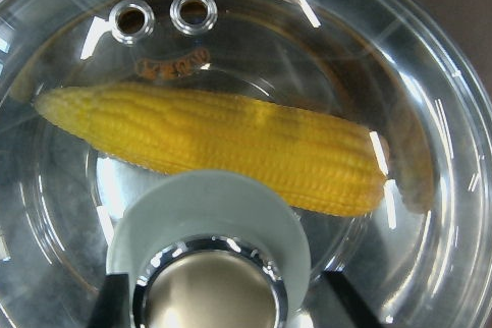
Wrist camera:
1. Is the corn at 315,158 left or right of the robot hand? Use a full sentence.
With the gripper as reference, the corn at 315,158 sits to the right.
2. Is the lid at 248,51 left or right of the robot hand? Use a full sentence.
With the gripper as reference, the lid at 248,51 sits to the right.
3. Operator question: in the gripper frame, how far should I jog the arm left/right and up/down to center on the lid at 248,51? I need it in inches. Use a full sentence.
The in-plane displacement from the gripper axis to the lid at 248,51 amounts to 0.8 inches to the right and 3.4 inches up.
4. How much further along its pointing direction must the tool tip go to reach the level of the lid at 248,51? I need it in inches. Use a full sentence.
Depth-wise, along the approach, the lid at 248,51 lies in front of the fingers by 3.8 inches.
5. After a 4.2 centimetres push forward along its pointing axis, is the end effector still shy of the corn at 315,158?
Yes
